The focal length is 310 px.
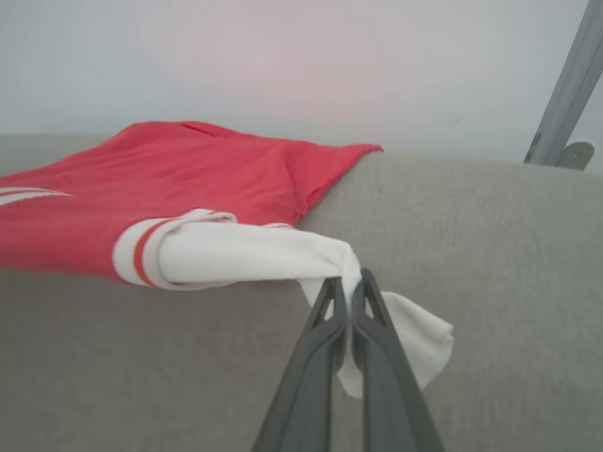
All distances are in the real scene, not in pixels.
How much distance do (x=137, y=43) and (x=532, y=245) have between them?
529 millimetres

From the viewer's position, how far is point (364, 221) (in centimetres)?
27.5

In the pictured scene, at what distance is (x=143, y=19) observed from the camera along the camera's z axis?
41.4cm

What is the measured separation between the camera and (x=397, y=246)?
25.1cm

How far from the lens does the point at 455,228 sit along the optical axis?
25.7 centimetres

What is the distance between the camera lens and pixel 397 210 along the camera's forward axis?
280 millimetres

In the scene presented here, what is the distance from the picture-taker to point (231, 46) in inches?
16.70

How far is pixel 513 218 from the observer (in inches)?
10.13

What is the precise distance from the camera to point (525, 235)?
0.242 m

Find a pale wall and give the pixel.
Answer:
(316, 63)

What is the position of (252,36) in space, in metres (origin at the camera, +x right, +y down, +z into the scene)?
(-0.064, -0.246, 0.410)

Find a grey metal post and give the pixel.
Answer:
[574, 82]

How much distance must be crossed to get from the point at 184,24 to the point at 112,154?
0.192m

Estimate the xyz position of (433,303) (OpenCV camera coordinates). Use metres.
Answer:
(0.092, 0.055, 0.209)
